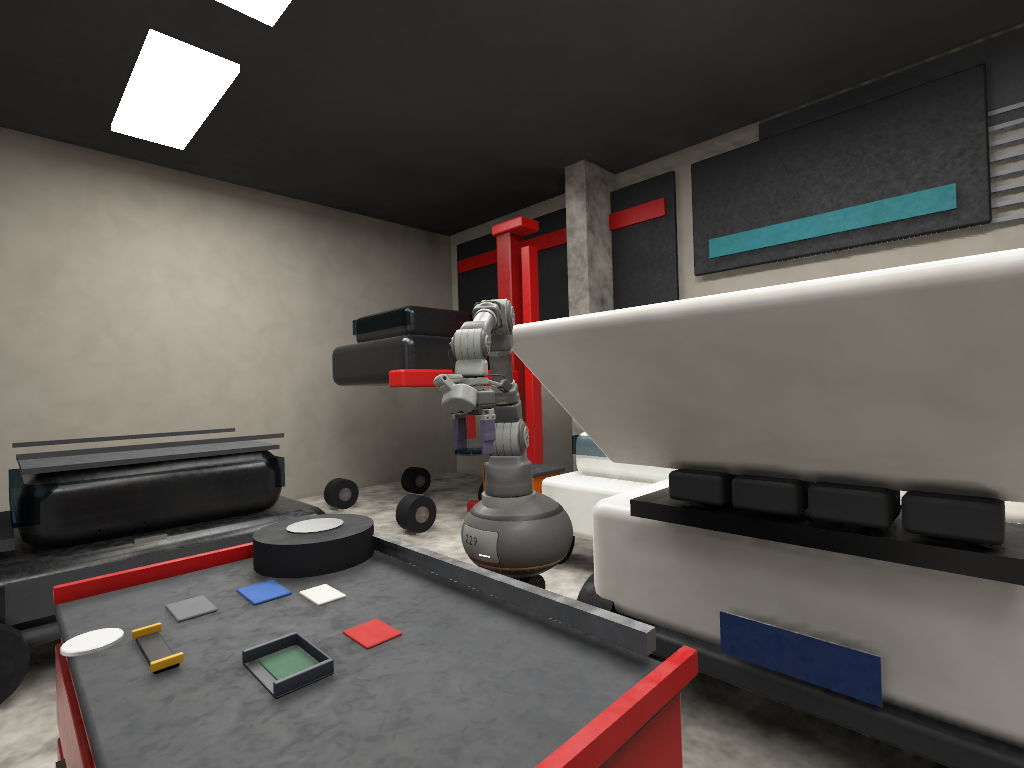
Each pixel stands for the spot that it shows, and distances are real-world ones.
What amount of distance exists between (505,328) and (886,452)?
1208mm

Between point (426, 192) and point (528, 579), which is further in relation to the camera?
point (426, 192)

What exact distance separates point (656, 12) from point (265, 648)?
4447 millimetres

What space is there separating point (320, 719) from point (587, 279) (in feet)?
18.50

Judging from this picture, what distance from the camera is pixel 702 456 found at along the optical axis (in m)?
2.02

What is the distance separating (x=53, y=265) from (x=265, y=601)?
234.99 inches

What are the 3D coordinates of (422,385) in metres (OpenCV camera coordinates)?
(-0.850, 0.014, 4.822)

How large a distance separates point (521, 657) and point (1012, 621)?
1544 millimetres

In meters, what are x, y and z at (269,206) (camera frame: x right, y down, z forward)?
(-3.209, -2.349, 6.719)

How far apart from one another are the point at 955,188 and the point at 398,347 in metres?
4.96

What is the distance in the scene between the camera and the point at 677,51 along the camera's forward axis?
4107 mm

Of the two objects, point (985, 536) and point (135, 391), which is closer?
point (985, 536)

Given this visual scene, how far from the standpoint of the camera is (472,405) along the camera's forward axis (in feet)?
3.42

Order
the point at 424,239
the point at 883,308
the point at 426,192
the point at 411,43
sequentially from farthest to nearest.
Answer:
the point at 424,239 → the point at 426,192 → the point at 411,43 → the point at 883,308

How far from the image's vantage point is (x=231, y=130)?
16.828 feet

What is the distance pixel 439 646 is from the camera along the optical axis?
0.98 meters

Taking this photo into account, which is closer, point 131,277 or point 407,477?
point 131,277

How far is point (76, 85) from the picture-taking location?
432.6 cm

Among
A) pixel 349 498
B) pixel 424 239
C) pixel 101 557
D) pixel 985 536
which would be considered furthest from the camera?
pixel 424 239

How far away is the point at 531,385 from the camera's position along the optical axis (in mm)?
5635

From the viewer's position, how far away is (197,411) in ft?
19.90

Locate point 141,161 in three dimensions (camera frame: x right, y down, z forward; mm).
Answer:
(-4186, -2514, 5738)

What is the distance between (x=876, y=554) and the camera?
1575 millimetres
